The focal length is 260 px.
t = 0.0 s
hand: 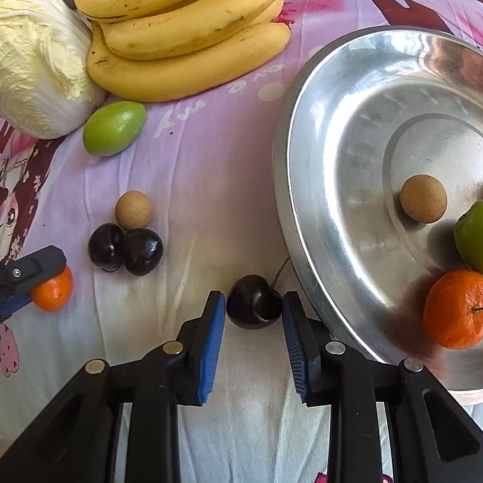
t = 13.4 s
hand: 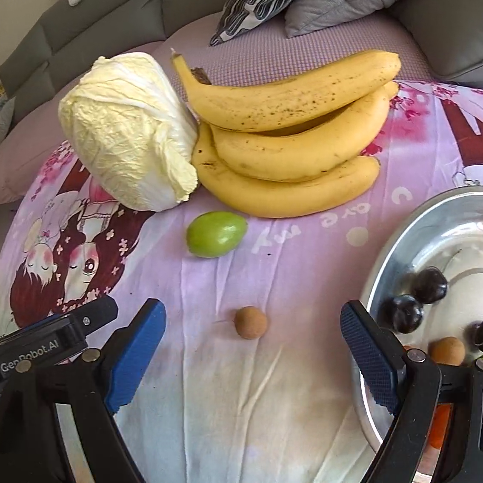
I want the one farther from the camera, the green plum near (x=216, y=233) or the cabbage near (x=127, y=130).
The green plum.
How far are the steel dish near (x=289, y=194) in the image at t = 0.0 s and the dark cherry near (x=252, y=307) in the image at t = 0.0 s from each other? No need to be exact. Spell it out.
Five centimetres.
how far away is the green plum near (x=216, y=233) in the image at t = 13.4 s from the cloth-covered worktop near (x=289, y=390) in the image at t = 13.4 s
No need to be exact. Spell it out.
Fourteen centimetres.
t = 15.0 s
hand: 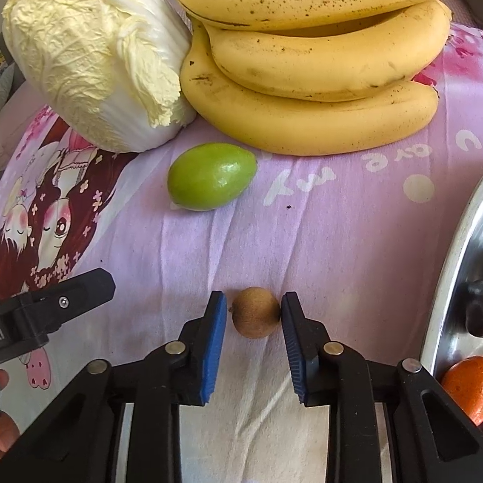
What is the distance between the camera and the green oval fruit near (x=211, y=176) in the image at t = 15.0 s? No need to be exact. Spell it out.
Fourteen centimetres.
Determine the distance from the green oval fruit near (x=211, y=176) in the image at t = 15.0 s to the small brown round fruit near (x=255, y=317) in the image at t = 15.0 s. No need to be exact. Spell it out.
Eight centimetres.
